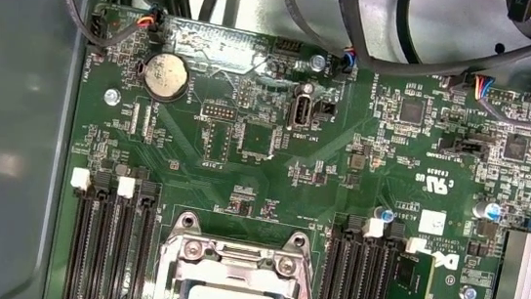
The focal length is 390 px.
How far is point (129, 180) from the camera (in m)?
0.17
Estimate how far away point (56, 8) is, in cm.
15.2
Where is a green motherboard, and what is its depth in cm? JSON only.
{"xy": [250, 132], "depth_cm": 18.9}
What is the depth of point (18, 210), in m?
0.15
